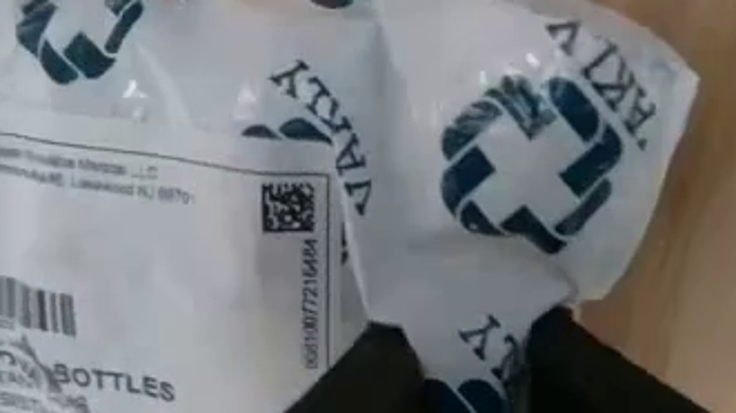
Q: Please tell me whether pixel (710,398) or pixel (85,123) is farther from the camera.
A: pixel (710,398)
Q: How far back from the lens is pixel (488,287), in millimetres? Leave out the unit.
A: 92
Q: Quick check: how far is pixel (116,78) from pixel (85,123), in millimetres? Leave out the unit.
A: 8
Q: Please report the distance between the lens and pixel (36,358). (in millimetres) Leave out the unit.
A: 116
